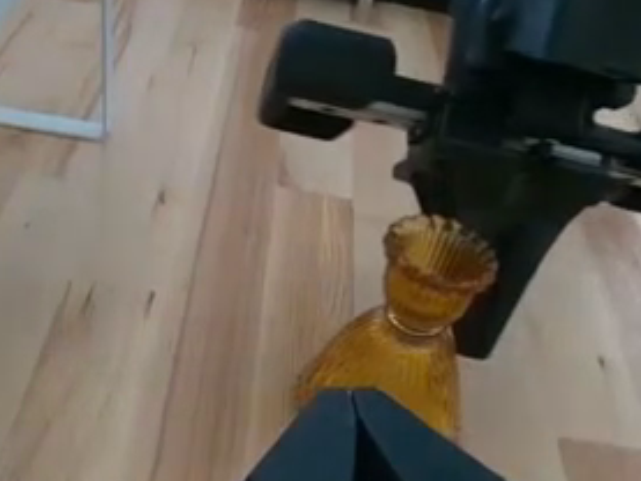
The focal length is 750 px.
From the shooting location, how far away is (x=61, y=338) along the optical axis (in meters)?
0.31

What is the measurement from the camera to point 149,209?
393 millimetres

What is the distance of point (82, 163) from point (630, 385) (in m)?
0.31

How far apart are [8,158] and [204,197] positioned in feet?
0.36

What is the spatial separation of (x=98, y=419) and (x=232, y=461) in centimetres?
5.5

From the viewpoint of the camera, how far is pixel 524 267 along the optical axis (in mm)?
290

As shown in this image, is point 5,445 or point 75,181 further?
point 75,181

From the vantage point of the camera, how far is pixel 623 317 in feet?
1.33

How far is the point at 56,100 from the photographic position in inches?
17.93

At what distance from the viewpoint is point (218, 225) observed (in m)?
0.40

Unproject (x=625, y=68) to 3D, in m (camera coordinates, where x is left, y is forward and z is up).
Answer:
(-0.091, 0.233, 0.051)

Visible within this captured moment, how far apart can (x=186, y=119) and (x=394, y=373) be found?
254 millimetres

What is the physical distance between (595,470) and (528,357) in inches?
2.53

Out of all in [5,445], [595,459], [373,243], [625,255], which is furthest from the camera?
[625,255]

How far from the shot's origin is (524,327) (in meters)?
0.38

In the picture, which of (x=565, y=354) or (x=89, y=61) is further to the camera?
(x=89, y=61)

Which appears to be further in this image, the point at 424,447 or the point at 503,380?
the point at 503,380

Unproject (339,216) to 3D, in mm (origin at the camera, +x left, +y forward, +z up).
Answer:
(-10, 423, 13)

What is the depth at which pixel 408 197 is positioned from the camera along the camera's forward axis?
1.475 ft

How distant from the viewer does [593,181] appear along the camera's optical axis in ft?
0.93

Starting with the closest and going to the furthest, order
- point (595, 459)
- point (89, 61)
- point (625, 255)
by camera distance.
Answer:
point (595, 459)
point (625, 255)
point (89, 61)

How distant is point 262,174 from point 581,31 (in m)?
0.24

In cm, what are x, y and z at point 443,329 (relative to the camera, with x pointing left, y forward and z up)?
(-4.4, 27.5, -3.3)
